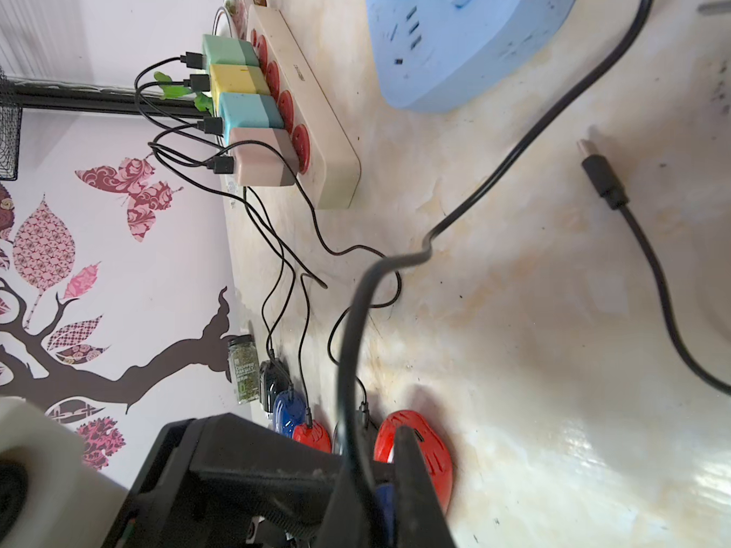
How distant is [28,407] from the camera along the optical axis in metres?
0.08

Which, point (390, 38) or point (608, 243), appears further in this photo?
point (390, 38)

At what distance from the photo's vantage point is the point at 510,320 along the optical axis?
170mm

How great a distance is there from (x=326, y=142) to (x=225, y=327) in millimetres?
683

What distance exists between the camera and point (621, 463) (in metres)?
0.14

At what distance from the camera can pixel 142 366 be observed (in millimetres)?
779

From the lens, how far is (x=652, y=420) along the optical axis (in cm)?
12.3

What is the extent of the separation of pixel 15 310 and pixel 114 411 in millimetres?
244

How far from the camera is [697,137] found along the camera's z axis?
0.10 m

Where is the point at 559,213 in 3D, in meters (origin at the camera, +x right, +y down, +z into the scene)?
(0.078, -0.023, 0.140)

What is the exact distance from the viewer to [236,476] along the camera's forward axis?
5.14 inches

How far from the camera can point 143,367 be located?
2.560ft

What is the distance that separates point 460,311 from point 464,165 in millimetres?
73

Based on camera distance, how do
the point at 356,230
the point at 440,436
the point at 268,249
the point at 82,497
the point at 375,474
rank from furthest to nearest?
the point at 268,249, the point at 356,230, the point at 440,436, the point at 82,497, the point at 375,474

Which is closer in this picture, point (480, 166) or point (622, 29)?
point (622, 29)

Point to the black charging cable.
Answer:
[350, 347]

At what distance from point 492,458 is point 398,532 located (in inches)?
5.79

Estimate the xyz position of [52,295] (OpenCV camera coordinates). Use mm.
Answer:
(-592, 34, 726)
